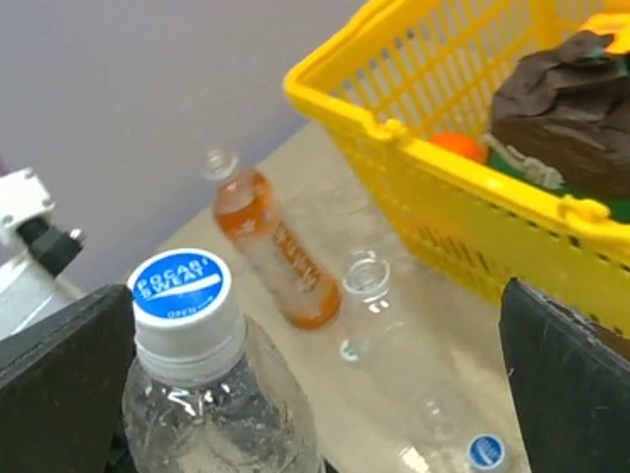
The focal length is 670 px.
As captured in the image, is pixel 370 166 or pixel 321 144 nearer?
pixel 370 166

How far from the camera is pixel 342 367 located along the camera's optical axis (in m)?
0.635

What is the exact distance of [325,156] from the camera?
866 millimetres

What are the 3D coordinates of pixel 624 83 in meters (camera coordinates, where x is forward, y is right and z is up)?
(0.393, 0.186, 0.092)

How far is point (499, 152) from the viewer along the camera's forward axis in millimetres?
435

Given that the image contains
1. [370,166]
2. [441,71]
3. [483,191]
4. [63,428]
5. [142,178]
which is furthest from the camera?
[142,178]

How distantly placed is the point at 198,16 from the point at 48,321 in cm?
75.5

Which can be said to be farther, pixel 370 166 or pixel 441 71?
pixel 441 71

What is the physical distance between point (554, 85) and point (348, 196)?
16.48 inches

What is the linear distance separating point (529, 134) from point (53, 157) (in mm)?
576

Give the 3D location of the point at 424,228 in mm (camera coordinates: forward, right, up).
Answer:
(580, 96, 7)

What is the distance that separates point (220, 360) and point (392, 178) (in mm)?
371

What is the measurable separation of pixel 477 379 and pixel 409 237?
0.145 metres

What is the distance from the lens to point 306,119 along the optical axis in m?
0.956

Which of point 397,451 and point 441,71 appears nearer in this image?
point 397,451

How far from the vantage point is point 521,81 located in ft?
1.408

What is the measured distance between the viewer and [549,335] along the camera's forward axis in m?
0.116

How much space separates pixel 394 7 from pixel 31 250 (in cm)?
44.1

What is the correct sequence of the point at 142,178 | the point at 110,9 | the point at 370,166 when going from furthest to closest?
1. the point at 142,178
2. the point at 110,9
3. the point at 370,166

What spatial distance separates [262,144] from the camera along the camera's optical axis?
36.88 inches

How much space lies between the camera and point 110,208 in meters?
0.845

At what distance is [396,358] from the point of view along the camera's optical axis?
617mm

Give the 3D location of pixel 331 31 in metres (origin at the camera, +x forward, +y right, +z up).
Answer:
(0.931, 0.024, 0.291)
